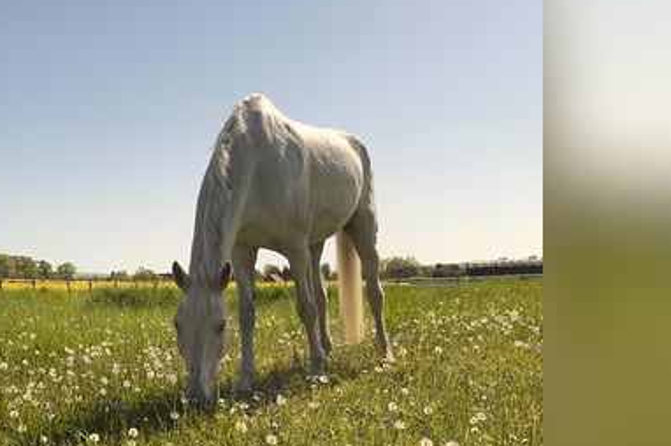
Question: What is the distance between the camera and the grazing horse at <285, 220> in meters? Digits only.
Answer: 4.25

